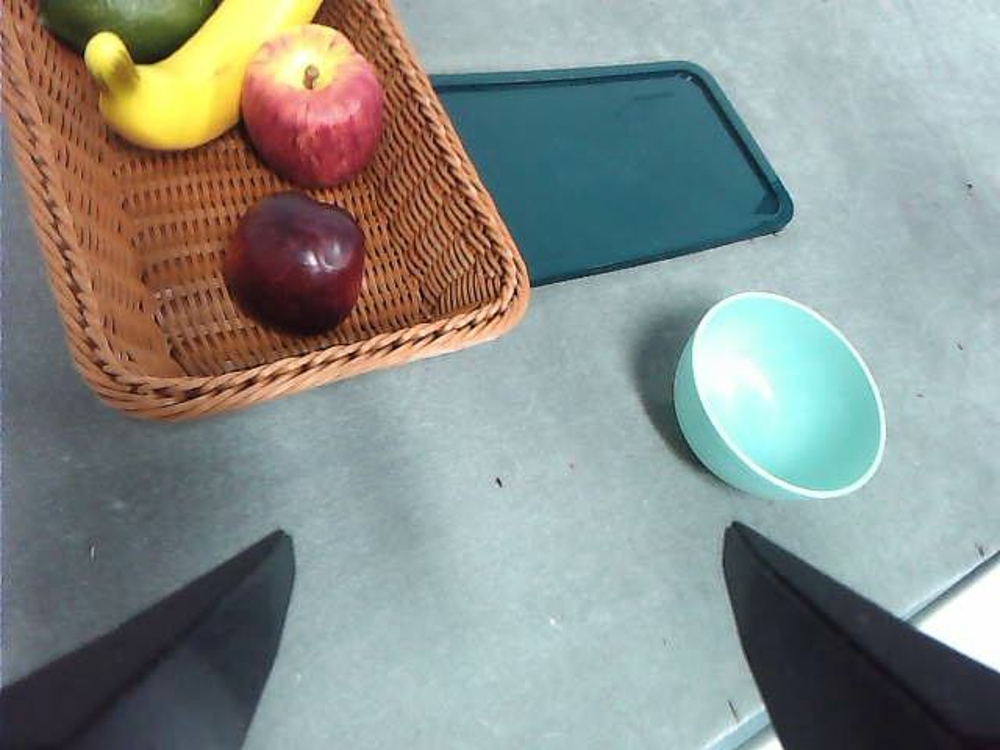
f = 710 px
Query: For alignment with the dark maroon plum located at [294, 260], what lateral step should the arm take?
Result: Just about 9.5 centimetres to the left.
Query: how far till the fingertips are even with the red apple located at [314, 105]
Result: I'd say 25.7 centimetres.
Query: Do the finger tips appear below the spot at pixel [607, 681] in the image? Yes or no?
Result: No.
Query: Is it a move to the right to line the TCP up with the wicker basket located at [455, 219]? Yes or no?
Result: No.
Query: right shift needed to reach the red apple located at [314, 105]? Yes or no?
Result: No.
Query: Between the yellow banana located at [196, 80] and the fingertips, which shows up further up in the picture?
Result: In the picture, the yellow banana located at [196, 80] appears further up.
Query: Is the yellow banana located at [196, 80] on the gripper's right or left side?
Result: Left, no doubt.
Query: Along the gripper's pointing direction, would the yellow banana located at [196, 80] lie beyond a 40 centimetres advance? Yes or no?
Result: No.
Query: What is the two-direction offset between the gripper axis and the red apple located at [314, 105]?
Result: Aligning the claw with the red apple located at [314, 105] in the gripper's own frame takes 9.5 centimetres to the left and 7.3 centimetres up.
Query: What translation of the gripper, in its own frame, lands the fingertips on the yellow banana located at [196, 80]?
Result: It's 15.1 centimetres to the left, 8.4 centimetres up and 26.2 centimetres forward.
